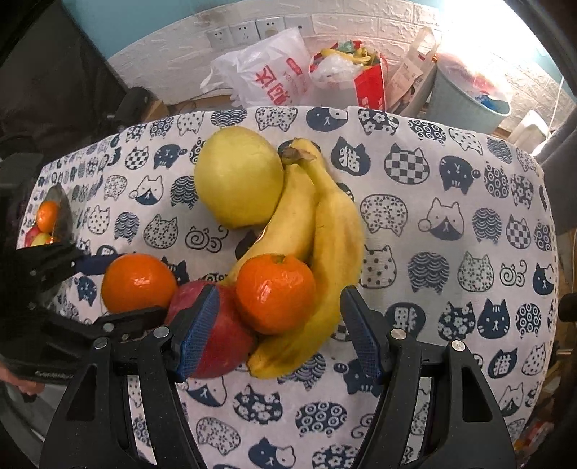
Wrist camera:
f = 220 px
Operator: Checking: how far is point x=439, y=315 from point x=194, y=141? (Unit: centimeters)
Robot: 29 cm
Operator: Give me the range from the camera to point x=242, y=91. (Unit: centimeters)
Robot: 53 cm
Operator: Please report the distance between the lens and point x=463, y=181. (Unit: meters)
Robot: 0.15 m
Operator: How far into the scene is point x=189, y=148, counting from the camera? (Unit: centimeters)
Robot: 22 cm
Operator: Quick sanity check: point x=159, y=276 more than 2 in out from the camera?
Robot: yes
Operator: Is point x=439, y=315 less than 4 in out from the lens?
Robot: no
